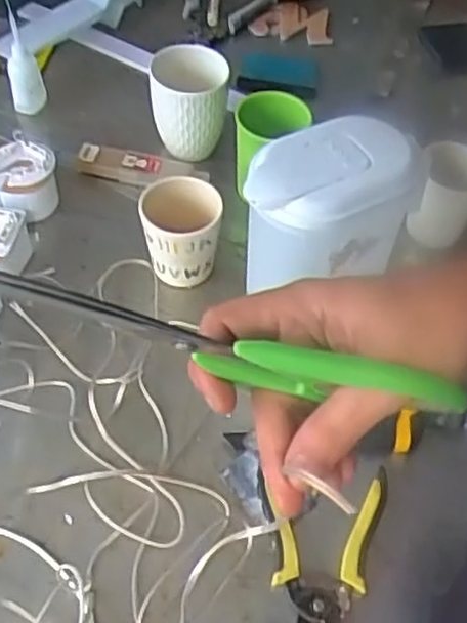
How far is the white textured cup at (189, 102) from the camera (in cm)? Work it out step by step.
Opposite edges: (189, 44), (189, 162)
Real span ≈ 12.6 cm
Apparent span = 162 - 44 = 118 px
Focal length ≈ 720 px
Distance = focal length × real span / apparent span = 720 × 12.6 / 118 = 76.9 cm
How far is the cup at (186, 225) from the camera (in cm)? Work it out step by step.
Opposite edges: (181, 176), (181, 288)
Real span ≈ 10.5 cm
Apparent span = 288 - 176 = 112 px
Distance = focal length × real span / apparent span = 720 × 10.5 / 112 = 67.5 cm
